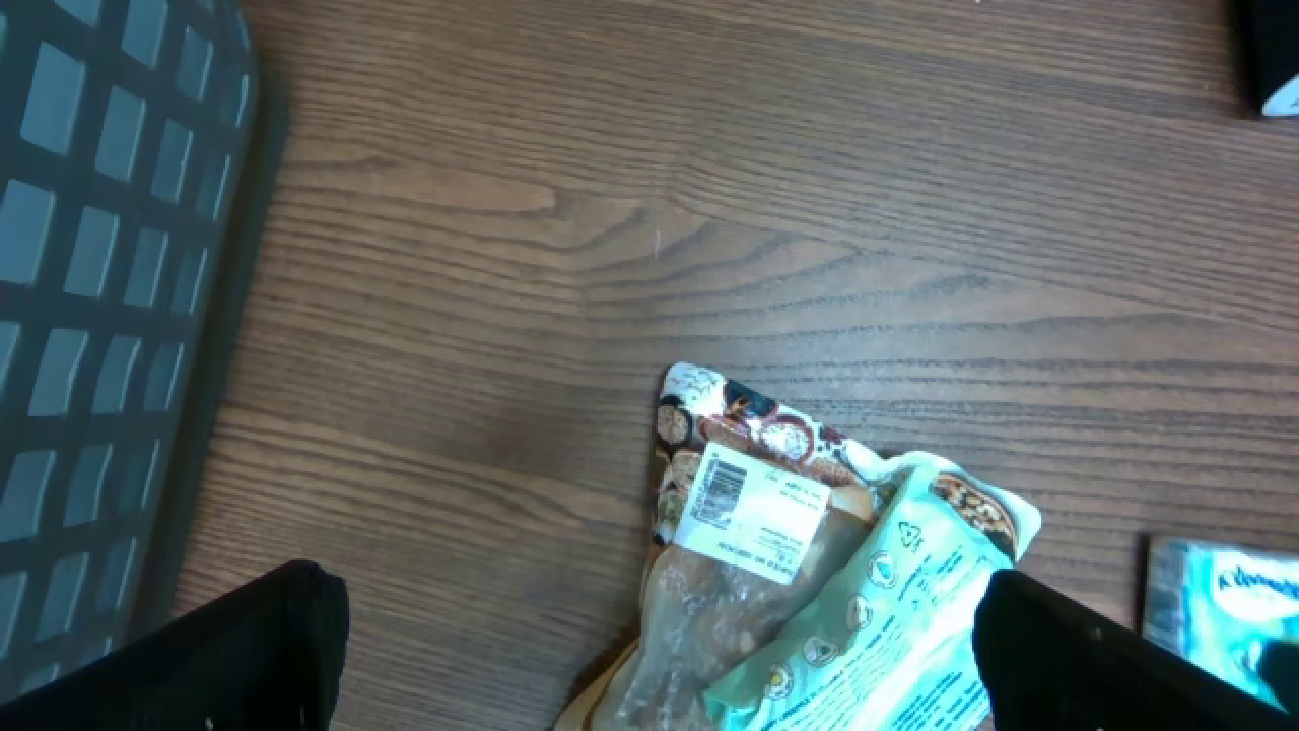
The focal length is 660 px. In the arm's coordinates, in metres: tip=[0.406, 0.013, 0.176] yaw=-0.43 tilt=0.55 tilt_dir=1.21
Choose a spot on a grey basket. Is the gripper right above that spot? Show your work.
Grey basket: at (128, 72)
Where the gripper would land: (666, 496)
Error right in the picture ≈ -0.156 m
Error up in the picture ≈ 0.127 m
Picture right, in the arm's axes = (cos(yaw), sin(yaw)) = (cos(-0.43), sin(-0.43)) = (0.909, -0.417)
Picture up, in the arm's axes = (-sin(yaw), cos(yaw)) = (0.417, 0.909)
Move = error right * picture right + error up * picture up = -0.156 * (0.909, -0.417) + 0.127 * (0.417, 0.909) = (-0.089, 0.180) m
Target = tip + move = (0.406, 0.013) + (-0.089, 0.180) = (0.317, 0.193) m
Length of the move = sqrt((-0.089)^2 + 0.180^2) = 0.201 m
Lined up (within 0.02 m)? 0.201 >= 0.02, so no
